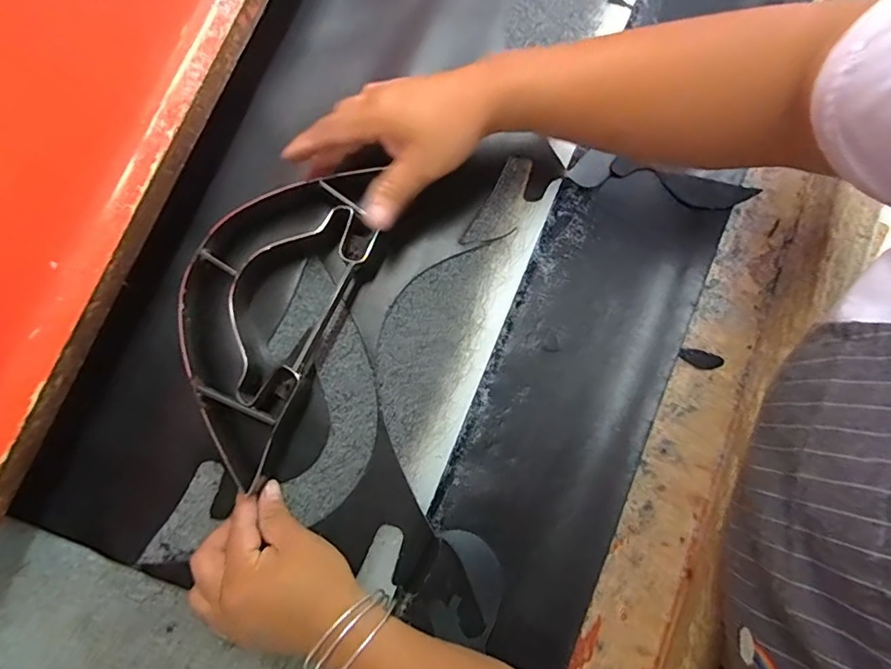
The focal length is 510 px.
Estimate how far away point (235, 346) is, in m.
0.363
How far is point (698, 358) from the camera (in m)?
0.405
